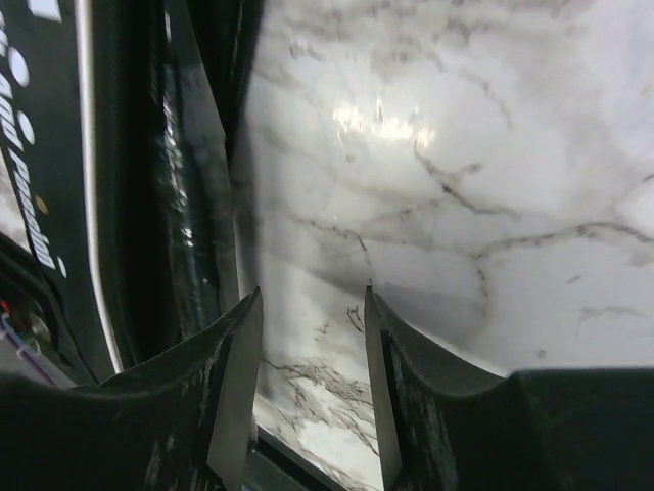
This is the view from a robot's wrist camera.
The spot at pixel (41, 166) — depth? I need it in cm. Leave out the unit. 17.3
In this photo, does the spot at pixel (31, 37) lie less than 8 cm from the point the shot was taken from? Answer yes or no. no
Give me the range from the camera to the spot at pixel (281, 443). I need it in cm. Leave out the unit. 24.3
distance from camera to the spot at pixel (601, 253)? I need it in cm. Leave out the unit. 10.6
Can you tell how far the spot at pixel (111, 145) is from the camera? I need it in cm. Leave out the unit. 12.4
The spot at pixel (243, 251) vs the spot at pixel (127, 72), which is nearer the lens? spot at pixel (127, 72)
